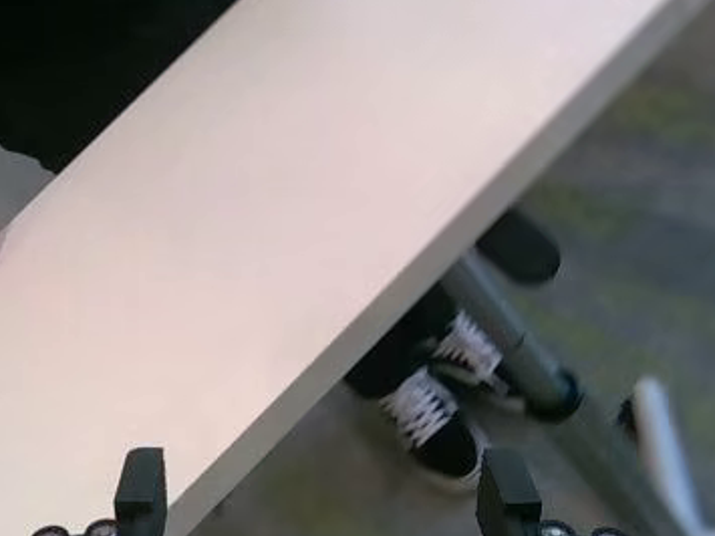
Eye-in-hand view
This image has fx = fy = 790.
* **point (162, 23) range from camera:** 74.8 cm
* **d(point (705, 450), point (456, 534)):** 35.8 cm
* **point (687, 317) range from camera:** 122.8 cm
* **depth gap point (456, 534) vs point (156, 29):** 42.5 cm
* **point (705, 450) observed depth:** 108.5 cm
